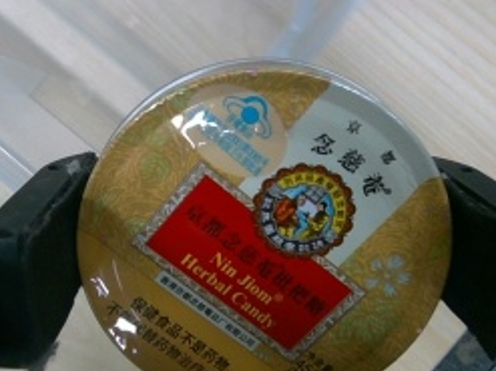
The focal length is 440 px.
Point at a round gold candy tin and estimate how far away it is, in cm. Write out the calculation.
Pixel: (266, 221)
Edges: (79, 226), (448, 226)
Size in pixels = 448 - 79 = 369 px
Physical size ≈ 6.0 cm
Distance = focal length × physical size / size in pixels = 440 × 6.0 / 369 = 7.2 cm
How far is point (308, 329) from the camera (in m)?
0.074
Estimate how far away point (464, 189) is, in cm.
7.7
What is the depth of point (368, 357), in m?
0.075
